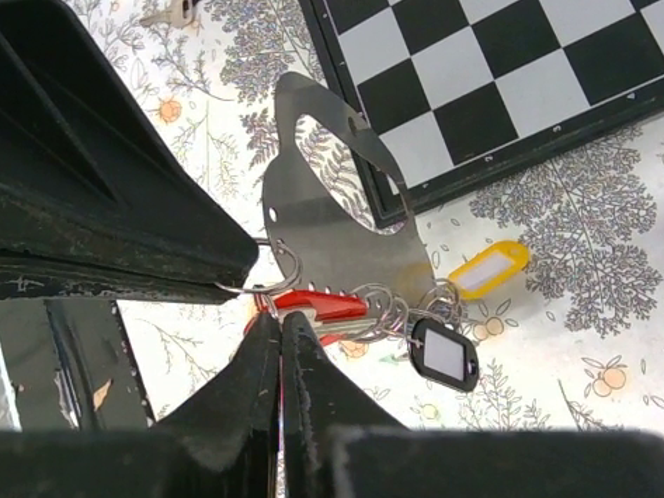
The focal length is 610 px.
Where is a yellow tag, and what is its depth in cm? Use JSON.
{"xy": [501, 261], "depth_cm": 31.7}
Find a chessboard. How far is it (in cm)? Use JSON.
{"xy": [522, 24], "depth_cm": 31.7}
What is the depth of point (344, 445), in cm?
3.4
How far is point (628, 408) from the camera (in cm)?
29.1
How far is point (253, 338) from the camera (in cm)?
12.1
